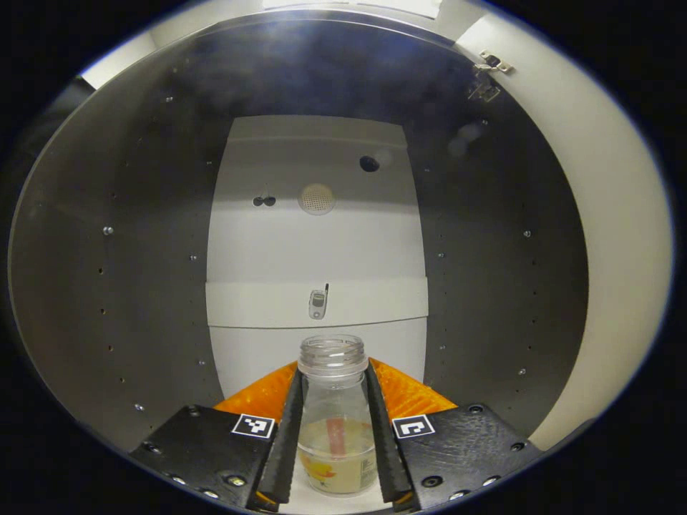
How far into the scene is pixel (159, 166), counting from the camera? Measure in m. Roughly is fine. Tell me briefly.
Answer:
Measured from the camera, pixel (159, 166) is 0.15 m away.
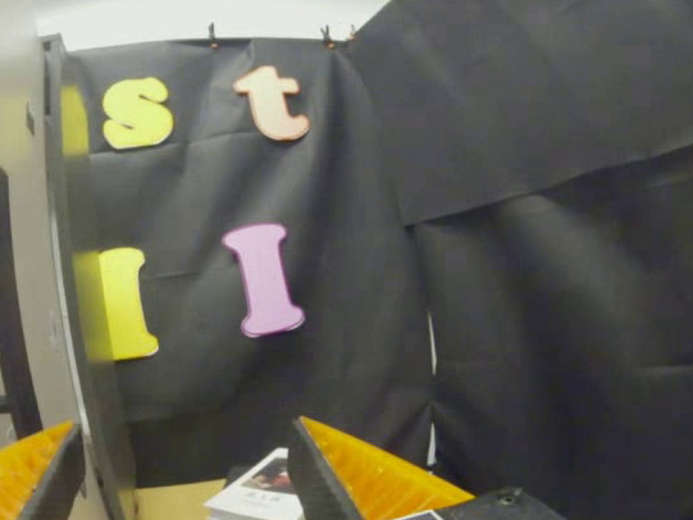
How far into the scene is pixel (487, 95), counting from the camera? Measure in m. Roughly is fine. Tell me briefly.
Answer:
Measured from the camera, pixel (487, 95) is 0.78 m away.
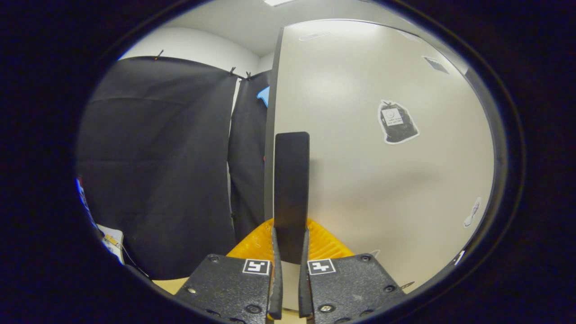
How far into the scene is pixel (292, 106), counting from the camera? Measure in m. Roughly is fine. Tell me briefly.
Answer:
Measured from the camera, pixel (292, 106) is 0.16 m away.
